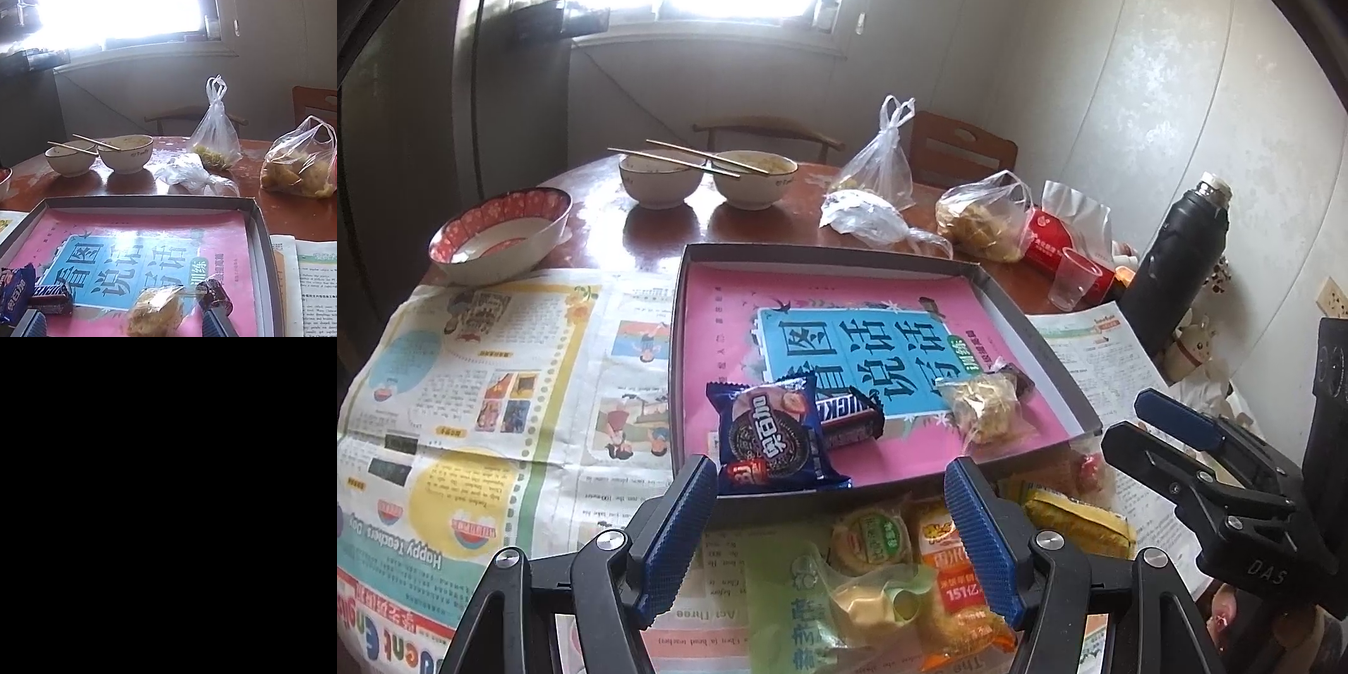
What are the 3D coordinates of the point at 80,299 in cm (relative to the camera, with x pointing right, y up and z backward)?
(-8.5, -12.6, -23.9)

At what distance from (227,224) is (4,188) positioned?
405 mm

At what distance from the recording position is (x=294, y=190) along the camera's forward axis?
439 millimetres

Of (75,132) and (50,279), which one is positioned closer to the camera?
(50,279)

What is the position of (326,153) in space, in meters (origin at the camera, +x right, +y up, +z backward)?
(0.270, 0.041, -0.424)

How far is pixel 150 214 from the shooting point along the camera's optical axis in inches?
14.82

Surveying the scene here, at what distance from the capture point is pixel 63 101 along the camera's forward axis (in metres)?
1.403

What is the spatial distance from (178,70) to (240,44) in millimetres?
329

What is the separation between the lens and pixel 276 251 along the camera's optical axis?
307 mm

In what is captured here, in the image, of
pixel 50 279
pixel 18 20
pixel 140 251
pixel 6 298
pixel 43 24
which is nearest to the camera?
pixel 6 298

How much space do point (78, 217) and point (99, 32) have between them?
4.165ft

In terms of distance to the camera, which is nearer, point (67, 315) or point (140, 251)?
point (67, 315)

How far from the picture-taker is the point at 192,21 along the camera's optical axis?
127.6cm

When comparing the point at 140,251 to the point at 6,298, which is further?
the point at 140,251

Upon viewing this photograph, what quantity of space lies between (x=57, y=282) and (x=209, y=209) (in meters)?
0.210

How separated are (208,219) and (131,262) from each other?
0.386 ft

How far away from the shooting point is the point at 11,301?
0.643 feet

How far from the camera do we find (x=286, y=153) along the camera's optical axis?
45.5 centimetres

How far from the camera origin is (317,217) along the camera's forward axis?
0.381 meters

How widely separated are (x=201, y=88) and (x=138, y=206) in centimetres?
106.5

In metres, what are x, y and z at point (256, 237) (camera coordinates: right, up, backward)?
(0.104, -0.075, -0.306)

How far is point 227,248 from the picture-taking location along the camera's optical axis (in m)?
0.302

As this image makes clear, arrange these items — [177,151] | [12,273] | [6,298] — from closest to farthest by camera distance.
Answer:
[6,298] → [12,273] → [177,151]
